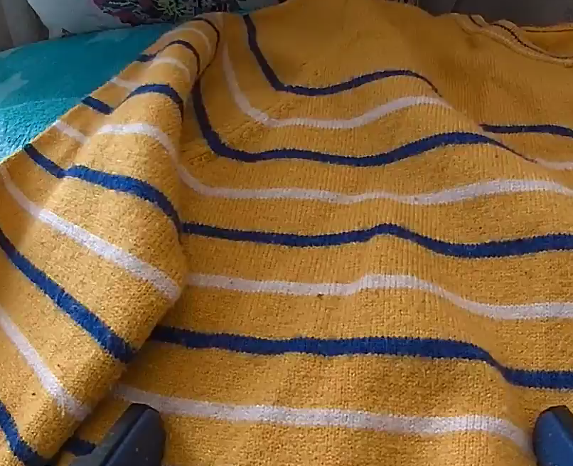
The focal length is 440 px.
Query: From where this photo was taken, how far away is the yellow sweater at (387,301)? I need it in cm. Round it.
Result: Roughly 12 centimeters from the viewpoint.
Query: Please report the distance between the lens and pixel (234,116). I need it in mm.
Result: Its depth is about 192 millimeters.
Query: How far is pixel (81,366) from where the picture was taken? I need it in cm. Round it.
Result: Estimated at 11 centimeters.
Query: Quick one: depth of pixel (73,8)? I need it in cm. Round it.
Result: Approximately 29 centimeters.
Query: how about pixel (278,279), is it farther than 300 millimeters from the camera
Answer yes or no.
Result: no
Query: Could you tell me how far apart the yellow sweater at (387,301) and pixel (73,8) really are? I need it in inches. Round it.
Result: Around 13 inches, point to point.
